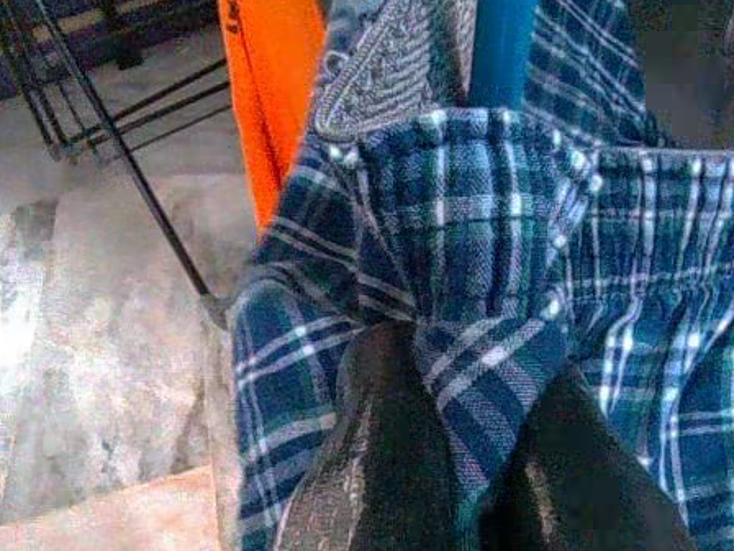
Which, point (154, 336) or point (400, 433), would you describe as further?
point (154, 336)

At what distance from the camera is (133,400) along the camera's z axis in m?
1.019

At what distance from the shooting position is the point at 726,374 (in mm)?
134

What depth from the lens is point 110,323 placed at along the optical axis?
1.155 m

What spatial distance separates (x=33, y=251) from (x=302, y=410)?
139.7 centimetres

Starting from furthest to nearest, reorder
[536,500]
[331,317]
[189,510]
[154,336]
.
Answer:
1. [154,336]
2. [189,510]
3. [331,317]
4. [536,500]

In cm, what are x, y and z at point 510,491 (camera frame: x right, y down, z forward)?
(1.3, 2.0, 6.0)

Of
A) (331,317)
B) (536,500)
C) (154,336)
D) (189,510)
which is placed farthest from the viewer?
(154,336)

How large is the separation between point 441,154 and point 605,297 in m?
0.064

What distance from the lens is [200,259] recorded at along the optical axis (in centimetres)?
123.3

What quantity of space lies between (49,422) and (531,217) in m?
1.088

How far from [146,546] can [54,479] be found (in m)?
0.193

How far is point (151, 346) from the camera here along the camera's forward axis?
43.26 inches

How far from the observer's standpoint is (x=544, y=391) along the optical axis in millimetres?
66

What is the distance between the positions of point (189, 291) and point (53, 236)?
0.378 metres

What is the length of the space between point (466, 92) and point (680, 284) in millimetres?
64

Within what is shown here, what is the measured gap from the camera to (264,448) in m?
0.112

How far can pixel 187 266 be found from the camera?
106.7 cm

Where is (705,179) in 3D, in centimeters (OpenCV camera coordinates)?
(6.5, -1.8, 12.3)

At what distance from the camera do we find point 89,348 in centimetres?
111.9

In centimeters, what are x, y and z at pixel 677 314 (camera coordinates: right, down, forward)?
(6.3, 0.8, 12.9)
